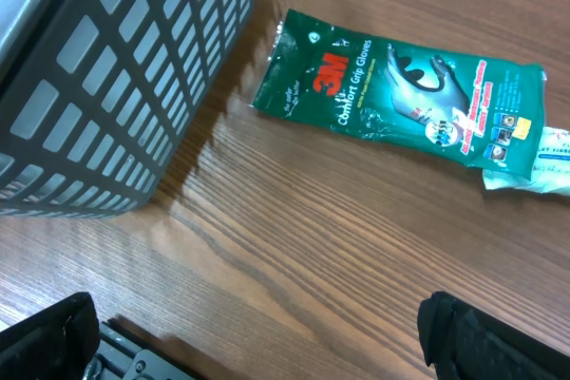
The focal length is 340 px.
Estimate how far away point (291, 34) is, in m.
0.409
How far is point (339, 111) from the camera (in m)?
0.383
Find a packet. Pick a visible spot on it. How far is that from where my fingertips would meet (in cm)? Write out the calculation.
Where the fingertips would meet: pixel (260, 312), depth ≈ 9.5 cm
Packet: pixel (447, 103), depth ≈ 37.1 cm
Ahead = object depth - fingertip depth = 37.1 - 9.5 = 27.6 cm
Right of the fingertips ≈ 20.1 cm
Down from the fingertips ≈ -12.9 cm
Distance = sqrt(ahead^2 + right^2 + down^2) = sqrt(27.6^2 + 20.1^2 + (-12.9)^2) = 36.5 cm
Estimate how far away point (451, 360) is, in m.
0.086
